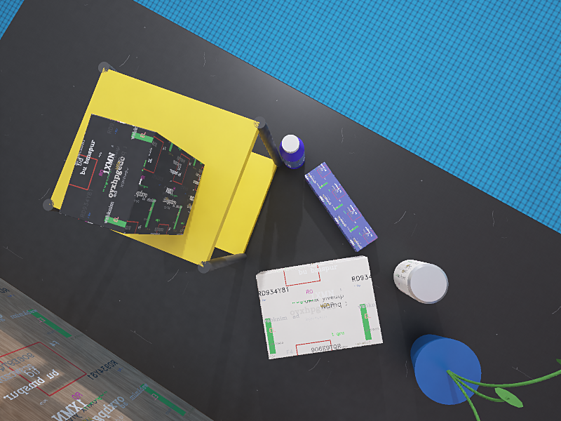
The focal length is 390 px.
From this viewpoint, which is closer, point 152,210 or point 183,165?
point 152,210

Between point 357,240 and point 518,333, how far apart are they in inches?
13.89

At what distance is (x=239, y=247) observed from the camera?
0.78m

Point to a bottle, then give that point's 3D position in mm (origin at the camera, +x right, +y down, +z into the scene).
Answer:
(292, 151), at (21, -101, 680)

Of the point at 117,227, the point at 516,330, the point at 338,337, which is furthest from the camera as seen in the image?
the point at 516,330

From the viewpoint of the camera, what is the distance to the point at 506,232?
0.76 m

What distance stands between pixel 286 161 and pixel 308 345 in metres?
0.34

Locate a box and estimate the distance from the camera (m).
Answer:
(131, 180), 0.361 m

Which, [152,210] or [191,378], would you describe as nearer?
[152,210]

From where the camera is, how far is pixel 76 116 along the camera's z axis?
850mm

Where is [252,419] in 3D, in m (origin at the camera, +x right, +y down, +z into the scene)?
(-0.056, 0.410, 0.774)

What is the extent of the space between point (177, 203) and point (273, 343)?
0.36 metres

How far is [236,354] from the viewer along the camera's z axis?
2.576 ft

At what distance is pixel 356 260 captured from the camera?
702 millimetres

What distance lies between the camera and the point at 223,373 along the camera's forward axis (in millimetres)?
785

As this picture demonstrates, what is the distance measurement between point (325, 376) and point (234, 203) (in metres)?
0.38

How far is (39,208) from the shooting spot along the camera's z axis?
33.15 inches

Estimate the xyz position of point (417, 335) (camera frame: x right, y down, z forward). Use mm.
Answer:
(264, 241, 759)

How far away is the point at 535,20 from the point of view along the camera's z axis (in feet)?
5.57
